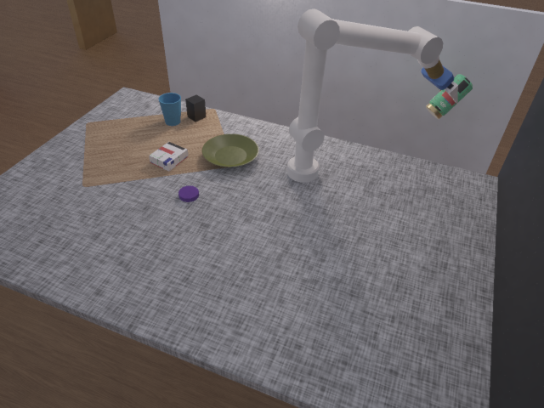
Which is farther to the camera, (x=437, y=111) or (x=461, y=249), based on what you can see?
(x=437, y=111)

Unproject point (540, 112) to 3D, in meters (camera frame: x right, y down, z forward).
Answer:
(0.617, -0.210, 1.033)

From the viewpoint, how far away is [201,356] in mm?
851

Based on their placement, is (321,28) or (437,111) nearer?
(321,28)

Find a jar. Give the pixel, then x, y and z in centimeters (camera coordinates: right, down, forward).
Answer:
[446,100], at (51.7, -30.6, 132.9)

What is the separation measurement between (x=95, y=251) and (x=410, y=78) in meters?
1.130

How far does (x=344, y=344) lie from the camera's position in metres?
0.879

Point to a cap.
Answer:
[189, 194]

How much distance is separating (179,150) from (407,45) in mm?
669

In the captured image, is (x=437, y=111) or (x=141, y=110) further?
(x=141, y=110)

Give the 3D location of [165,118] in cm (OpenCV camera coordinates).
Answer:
(-33.8, -27.1, 142.4)

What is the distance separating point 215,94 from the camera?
1.864 metres

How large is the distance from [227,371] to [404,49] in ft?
2.720

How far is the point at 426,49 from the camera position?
1081mm

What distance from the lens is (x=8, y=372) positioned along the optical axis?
1.469 m

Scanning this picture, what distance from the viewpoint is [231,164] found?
1291mm

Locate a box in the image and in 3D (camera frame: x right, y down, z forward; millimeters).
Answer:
(168, 155), at (-293, -136, 1274)

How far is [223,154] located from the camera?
1327 millimetres

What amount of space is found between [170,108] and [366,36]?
2.124 feet

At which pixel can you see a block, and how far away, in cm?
(195,108), 143.1 cm

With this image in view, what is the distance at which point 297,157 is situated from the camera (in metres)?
1.221
